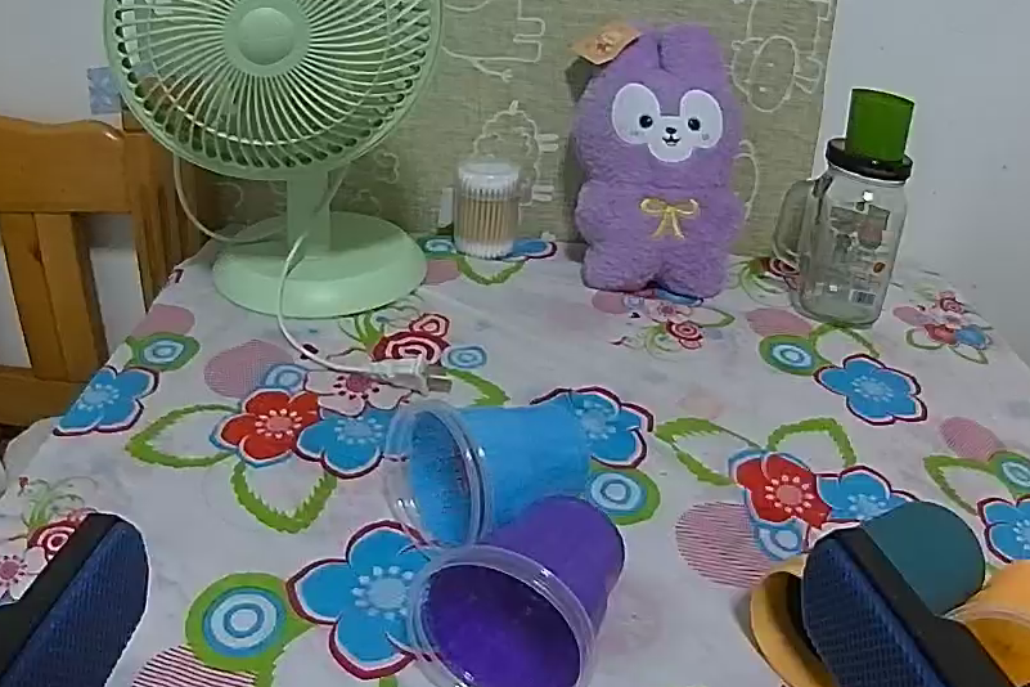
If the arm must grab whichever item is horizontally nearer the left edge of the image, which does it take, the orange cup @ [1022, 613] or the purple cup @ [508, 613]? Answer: The purple cup
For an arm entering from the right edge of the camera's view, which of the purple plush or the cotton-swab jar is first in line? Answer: The purple plush
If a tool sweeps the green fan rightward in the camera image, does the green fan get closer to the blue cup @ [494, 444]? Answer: Yes
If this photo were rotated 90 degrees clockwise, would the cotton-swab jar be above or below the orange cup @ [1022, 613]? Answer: Above
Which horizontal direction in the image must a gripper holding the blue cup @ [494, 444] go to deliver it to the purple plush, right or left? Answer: Right
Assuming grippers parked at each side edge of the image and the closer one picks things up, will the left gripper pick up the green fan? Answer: Yes
